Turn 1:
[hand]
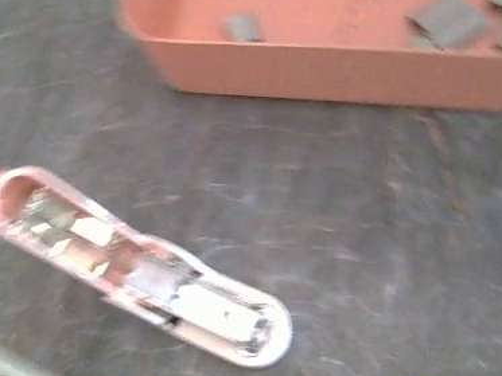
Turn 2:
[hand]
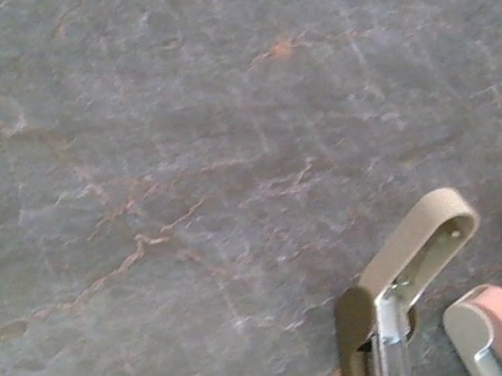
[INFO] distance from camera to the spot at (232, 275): 9 inches.
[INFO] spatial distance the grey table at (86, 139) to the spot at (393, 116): 8 inches.
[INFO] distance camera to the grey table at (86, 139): 9 inches.
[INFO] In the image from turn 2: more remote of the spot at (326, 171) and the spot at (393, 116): The spot at (393, 116).
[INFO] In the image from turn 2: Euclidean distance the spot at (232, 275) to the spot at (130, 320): 2 inches.
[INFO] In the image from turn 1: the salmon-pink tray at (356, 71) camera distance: 8 inches.
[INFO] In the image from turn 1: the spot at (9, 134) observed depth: 10 inches.
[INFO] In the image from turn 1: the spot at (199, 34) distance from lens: 10 inches.
